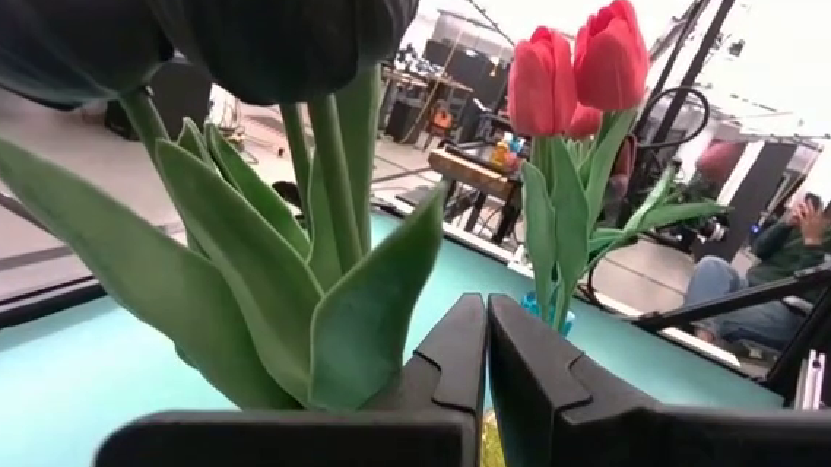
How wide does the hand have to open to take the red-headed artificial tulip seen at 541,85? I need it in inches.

Somewhere near 1 in.

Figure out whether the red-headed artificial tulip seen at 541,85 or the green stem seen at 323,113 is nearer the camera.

The green stem, it seems.

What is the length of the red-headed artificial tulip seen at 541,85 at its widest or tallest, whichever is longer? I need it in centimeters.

5 cm.

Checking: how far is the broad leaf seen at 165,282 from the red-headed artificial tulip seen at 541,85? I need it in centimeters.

It's about 17 cm.

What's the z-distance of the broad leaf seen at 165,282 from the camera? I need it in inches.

Roughly 4 in.

